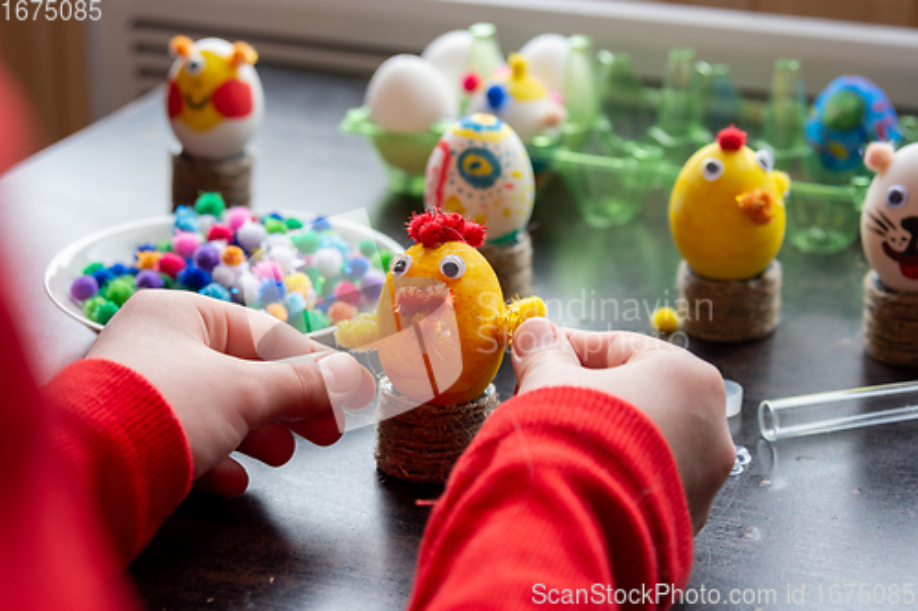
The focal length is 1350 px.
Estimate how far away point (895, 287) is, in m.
0.569
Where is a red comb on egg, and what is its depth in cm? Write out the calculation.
Pixel: (445, 230)
Edges: (408, 226), (485, 233)
Span in pixels = √((485 - 408)² + (233 - 226)²) = 77 px
Real span ≈ 2.7 cm
Depth = focal length × real span / span in pixels = 1350 × 2.7 / 77 = 47.3 cm
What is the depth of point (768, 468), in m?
0.500
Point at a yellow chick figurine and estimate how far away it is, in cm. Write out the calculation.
Pixel: (441, 314)
Edges: (425, 400), (458, 215)
Span in pixels = √((458 - 425)² + (400 - 215)²) = 188 px
Real span ≈ 6.5 cm
Depth = focal length × real span / span in pixels = 1350 × 6.5 / 188 = 46.7 cm
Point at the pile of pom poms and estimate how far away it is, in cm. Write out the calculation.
Pixel: (246, 266)
Edges: (89, 266), (386, 266)
Span in pixels = 386 - 89 = 297 px
Real span ≈ 12.4 cm
Depth = focal length × real span / span in pixels = 1350 × 12.4 / 297 = 56.4 cm
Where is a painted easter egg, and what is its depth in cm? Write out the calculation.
Pixel: (481, 177)
Edges: (452, 127), (516, 233)
Span in pixels = √((516 - 452)² + (233 - 127)²) = 124 px
Real span ≈ 5.4 cm
Depth = focal length × real span / span in pixels = 1350 × 5.4 / 124 = 58.8 cm
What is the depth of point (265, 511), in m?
0.474
